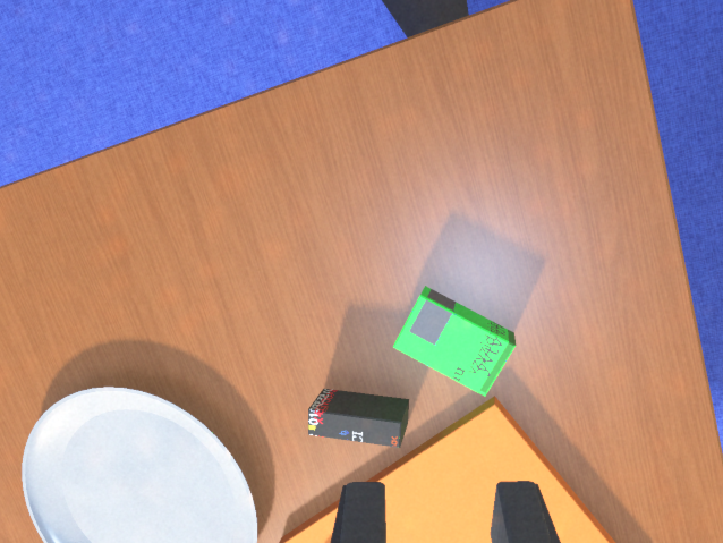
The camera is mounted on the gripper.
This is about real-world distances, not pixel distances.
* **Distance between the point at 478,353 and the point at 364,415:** 0.079 m
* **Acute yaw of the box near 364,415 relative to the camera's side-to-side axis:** 2°
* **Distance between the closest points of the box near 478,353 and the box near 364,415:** 0.036 m
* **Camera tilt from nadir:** 19°
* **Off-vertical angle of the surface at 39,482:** 60°
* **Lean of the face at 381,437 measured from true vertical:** 90°
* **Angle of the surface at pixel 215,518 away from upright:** 90°
